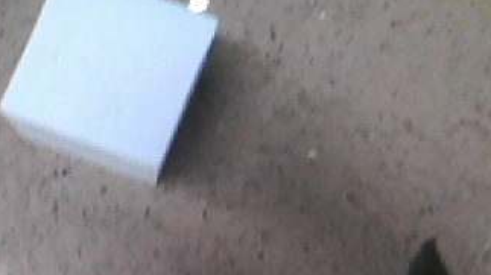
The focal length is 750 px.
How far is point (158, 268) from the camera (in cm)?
30.5
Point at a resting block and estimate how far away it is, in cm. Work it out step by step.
Location: (108, 70)
Endpoints: (29, 40), (186, 104)
Span in pixels = sqrt((186 - 29)**2 + (104 - 40)**2) = 170 px
True span ~ 5.8 cm
Depth = focal length * true span / span in pixels = 750 * 5.8 / 170 = 25.6 cm
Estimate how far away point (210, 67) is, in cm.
31.8
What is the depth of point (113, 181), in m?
0.310
